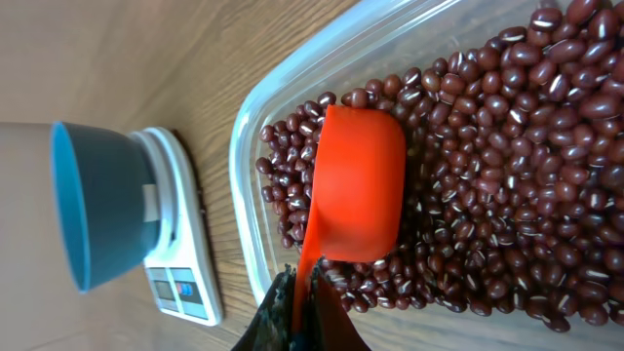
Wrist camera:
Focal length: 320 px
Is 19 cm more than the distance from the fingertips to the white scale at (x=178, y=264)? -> no
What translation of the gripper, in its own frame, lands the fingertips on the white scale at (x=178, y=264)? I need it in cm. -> left: 13.8 cm; down: 15.3 cm; forward: 18.9 cm
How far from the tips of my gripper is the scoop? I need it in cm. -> 2.2 cm
